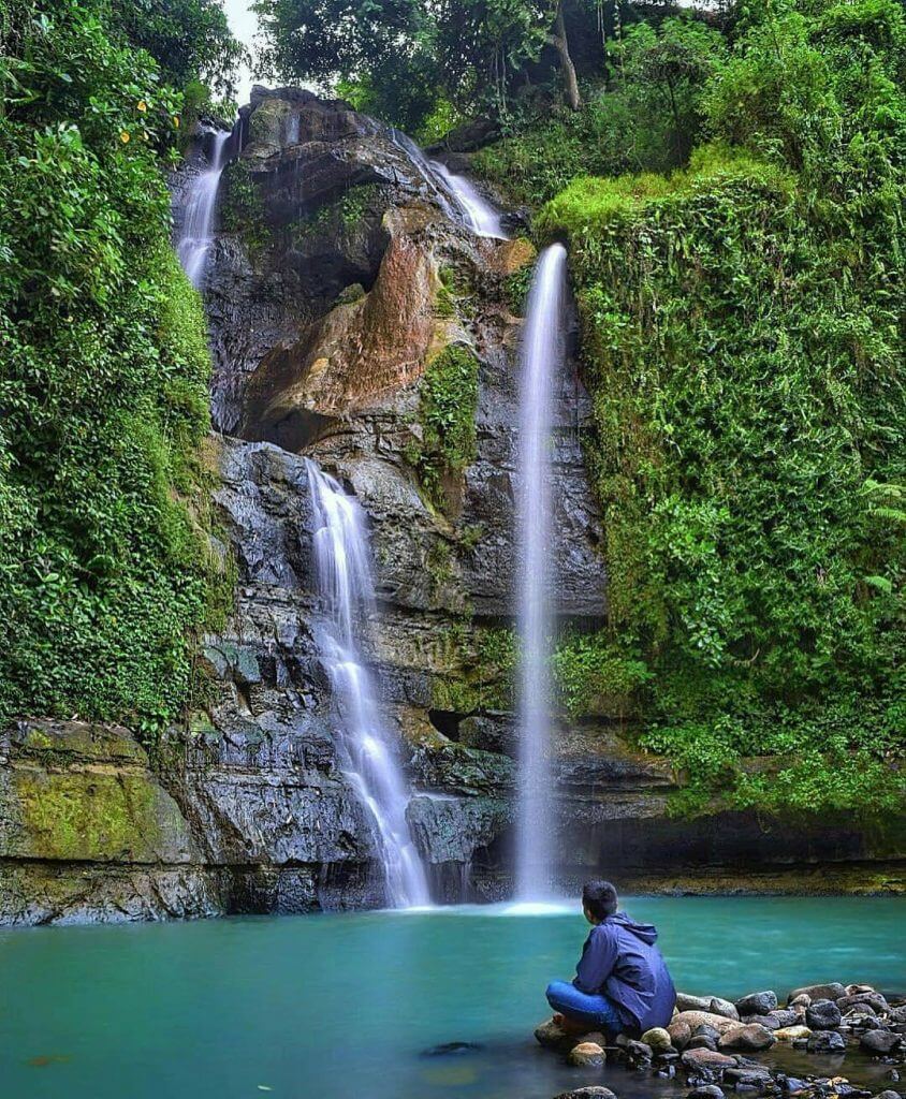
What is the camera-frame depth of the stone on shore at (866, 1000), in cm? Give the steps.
Edge pixels: (836, 1001), (889, 1006)
True size across the view ≈ 33.5 cm
Size in the image = √((889 - 836)² + (1006 - 1001)²) = 53 px
Focal length ≈ 1050 px
Depth = focal length × true size / size in the image = 1050 × 33.5 / 53 = 663.7 cm
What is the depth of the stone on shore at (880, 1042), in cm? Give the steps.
Edge pixels: (859, 1040), (902, 1046)
True size across the view ≈ 23.5 cm
Size in the image = √((902 - 859)² + (1046 - 1040)²) = 43 px
Depth = focal length × true size / size in the image = 1050 × 23.5 / 43 = 573.8 cm
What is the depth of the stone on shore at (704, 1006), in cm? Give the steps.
Edge pixels: (676, 1002), (737, 1011)
True size across the view ≈ 38.6 cm
Size in the image = √((737 - 676)² + (1011 - 1002)²) = 62 px
Depth = focal length × true size / size in the image = 1050 × 38.6 / 62 = 653.7 cm
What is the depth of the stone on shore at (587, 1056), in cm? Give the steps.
Edge pixels: (568, 1056), (606, 1056)
True size across the view ≈ 20.7 cm
Size in the image = 606 - 568 = 38 px
Depth = focal length × true size / size in the image = 1050 × 20.7 / 38 = 572.0 cm
